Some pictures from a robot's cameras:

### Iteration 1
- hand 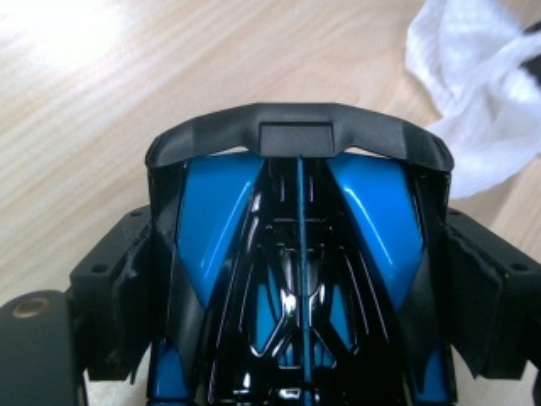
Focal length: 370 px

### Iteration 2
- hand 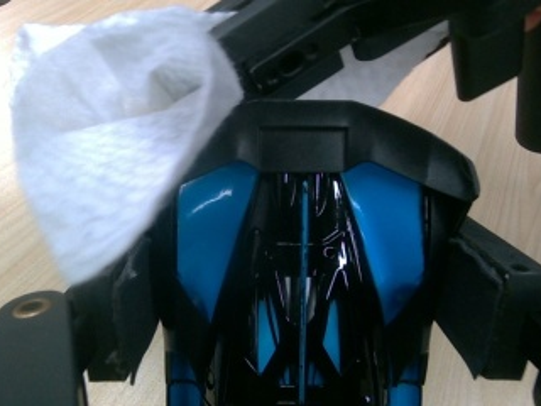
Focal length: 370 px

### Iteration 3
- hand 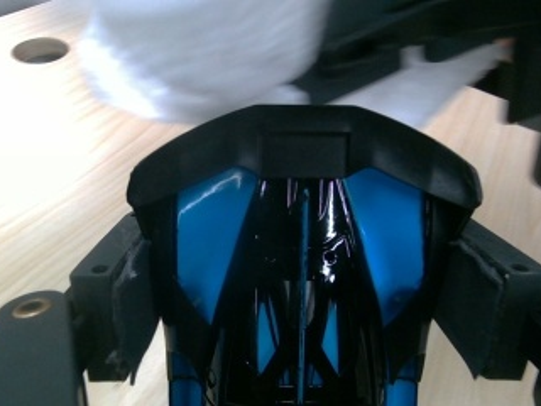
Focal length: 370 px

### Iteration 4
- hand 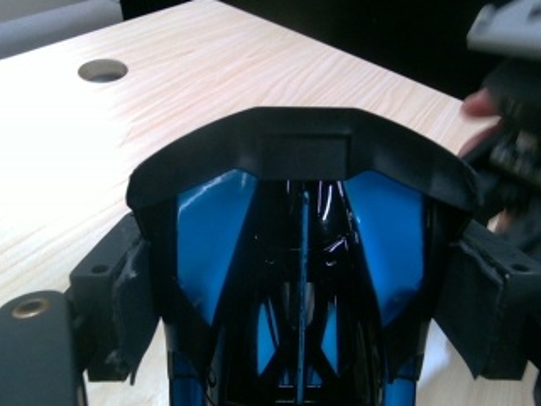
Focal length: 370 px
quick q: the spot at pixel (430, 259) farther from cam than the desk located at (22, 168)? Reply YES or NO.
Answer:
NO.
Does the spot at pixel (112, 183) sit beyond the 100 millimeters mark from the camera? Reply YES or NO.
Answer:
YES.
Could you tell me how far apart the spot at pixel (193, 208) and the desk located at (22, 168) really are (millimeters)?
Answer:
~263 millimeters
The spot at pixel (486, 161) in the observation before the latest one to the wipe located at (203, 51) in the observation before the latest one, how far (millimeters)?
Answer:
Roughly 314 millimeters in a straight line.
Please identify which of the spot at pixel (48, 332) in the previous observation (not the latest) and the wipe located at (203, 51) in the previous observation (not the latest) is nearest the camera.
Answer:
the spot at pixel (48, 332) in the previous observation (not the latest)
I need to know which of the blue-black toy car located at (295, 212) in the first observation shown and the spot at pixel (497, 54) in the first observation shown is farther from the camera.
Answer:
I think the spot at pixel (497, 54) in the first observation shown.
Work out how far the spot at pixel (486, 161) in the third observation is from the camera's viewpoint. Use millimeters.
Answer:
Its depth is about 325 millimeters.
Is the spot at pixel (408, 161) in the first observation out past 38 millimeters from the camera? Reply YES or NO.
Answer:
YES.
